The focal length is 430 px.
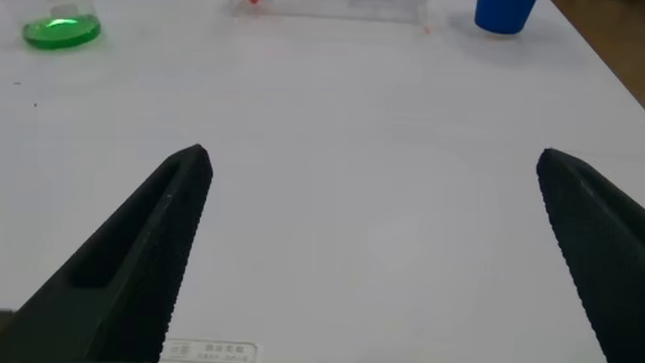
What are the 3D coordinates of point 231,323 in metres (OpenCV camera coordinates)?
(-0.050, 0.078, 0.237)

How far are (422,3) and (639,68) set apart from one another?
1986mm

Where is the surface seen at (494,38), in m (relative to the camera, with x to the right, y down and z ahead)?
(0.206, -0.171, 0.494)

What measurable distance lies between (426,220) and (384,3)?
338 mm

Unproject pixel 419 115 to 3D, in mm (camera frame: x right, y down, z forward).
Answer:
(89, -60, 380)

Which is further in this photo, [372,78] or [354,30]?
[354,30]

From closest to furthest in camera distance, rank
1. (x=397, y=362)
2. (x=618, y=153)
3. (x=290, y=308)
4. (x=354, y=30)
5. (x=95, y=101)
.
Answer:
(x=397, y=362)
(x=290, y=308)
(x=618, y=153)
(x=95, y=101)
(x=354, y=30)

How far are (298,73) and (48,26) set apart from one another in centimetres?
25.0

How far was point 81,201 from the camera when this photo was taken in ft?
0.979

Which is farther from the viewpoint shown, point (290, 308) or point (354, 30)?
point (354, 30)

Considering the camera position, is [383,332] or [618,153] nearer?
[383,332]

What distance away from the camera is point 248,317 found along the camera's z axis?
23.9cm

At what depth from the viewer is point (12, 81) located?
0.402 metres

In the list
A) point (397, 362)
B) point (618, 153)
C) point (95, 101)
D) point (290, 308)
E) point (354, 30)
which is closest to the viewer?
point (397, 362)

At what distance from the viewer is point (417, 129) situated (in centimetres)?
36.4

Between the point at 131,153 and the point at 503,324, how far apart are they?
11.37 inches

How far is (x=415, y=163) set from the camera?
0.333 meters

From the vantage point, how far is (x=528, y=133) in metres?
0.364

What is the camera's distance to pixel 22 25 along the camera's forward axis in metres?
0.428

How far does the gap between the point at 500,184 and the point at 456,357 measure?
146 millimetres

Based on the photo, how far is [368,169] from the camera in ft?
1.074

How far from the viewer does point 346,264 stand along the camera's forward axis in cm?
26.5

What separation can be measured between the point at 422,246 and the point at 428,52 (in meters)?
0.269
